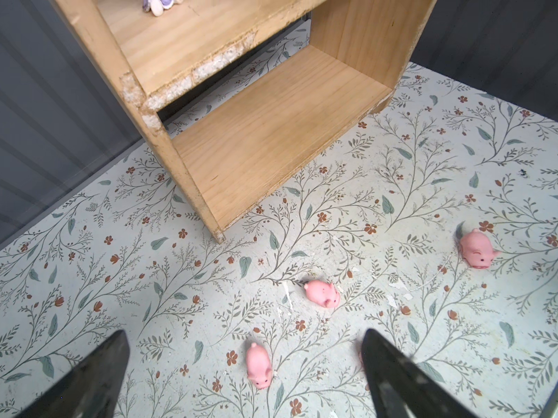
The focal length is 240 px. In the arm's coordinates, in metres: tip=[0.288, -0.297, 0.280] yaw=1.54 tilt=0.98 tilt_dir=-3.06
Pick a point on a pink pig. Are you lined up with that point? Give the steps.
Pink pig: at (259, 366)
Going straight down, the gripper lands at: (273, 348)
Error right in the image ≈ -0.017 m
Error up in the image ≈ -0.020 m
Image right, in the arm's axes = (cos(yaw), sin(yaw)) = (cos(1.54), sin(1.54)) = (0.031, 1.000)
Image up, in the arm's axes = (-sin(yaw), cos(yaw)) = (-1.000, 0.031)
Move = error right × image right + error up × image up = -0.017 × (0.031, 1.000) + (-0.020) × (-1.000, 0.031) = (0.019, -0.018) m
New position = tip + move = (0.288, -0.297) + (0.019, -0.018) = (0.307, -0.315) m
Length of the move = √(0.019² + (-0.018)²) = 0.026 m
Lined up (within 0.02 m)? 0.026 ≥ 0.02, so no
